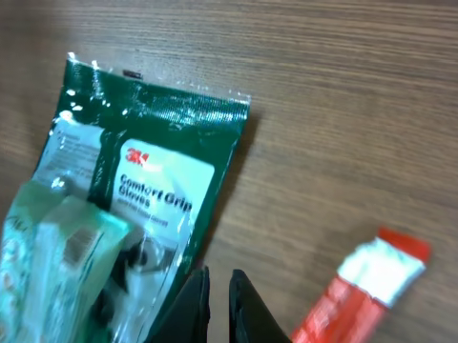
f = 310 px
> What is the vector from the point where the gripper's fingertips close together to the barcode? Camera axes: x right, y down, z forward. Unit: meters.
(-0.075, 0.005, 0.074)
> Give the vector from the gripper fingertips to the red packet in meters, in the camera frame with x right, y down, z forward.
(0.075, 0.011, 0.048)
